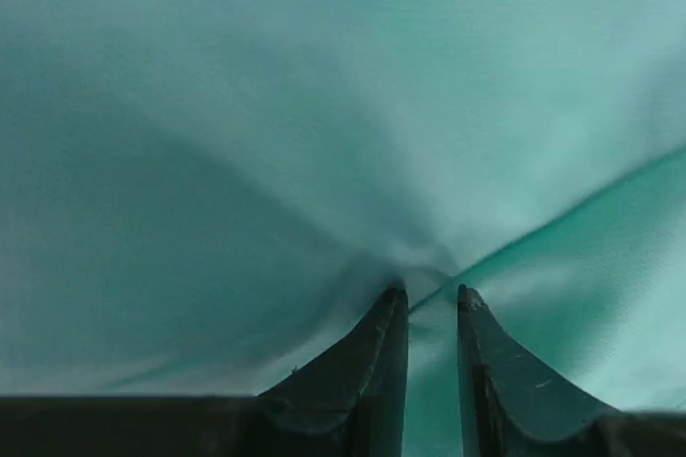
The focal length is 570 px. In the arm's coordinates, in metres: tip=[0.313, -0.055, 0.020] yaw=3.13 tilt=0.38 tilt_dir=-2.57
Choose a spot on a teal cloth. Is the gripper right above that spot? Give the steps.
Teal cloth: at (253, 103)
Where the gripper would land: (420, 280)
Offset right in the picture ≈ -0.033 m
Offset up in the picture ≈ 0.060 m
Picture right, in the arm's axes = (cos(yaw), sin(yaw)) = (cos(3.13), sin(3.13)) = (-1.000, 0.012)
Picture up, in the arm's axes = (-sin(yaw), cos(yaw)) = (-0.012, -1.000)
Move = offset right * picture right + offset up * picture up = -0.033 * (-1.000, 0.012) + 0.060 * (-0.012, -1.000) = (0.032, -0.060) m
Goal = tip + move = (0.313, -0.055) + (0.032, -0.060) = (0.345, -0.115) m
Distance to move = sqrt(0.032^2 + (-0.060)^2) = 0.068 m
Lined up (within 0.02 m)? 0.068 >= 0.02, so no
